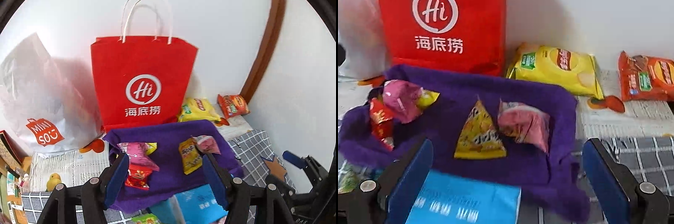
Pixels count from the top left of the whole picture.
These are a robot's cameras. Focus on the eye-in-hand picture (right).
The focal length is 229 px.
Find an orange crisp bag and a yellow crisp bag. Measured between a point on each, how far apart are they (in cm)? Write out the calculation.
Orange crisp bag: pixel (652, 79), depth ≈ 42.7 cm
Yellow crisp bag: pixel (555, 68), depth ≈ 43.1 cm
Difference in the image plane ≈ 22.3 cm
Depth difference = 43.1 - 42.7 = 0.4 cm
Straight-line distance = √(difference in the image plane² + depth difference²) = √(22.3² + 0.4²) = 22.3 cm
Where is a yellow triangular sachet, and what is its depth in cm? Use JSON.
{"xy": [479, 133], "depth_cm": 30.5}
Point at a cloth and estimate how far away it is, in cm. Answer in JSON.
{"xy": [467, 94], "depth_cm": 41.1}
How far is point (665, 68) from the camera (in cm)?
43.6
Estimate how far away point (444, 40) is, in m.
0.386
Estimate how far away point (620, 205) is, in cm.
6.6
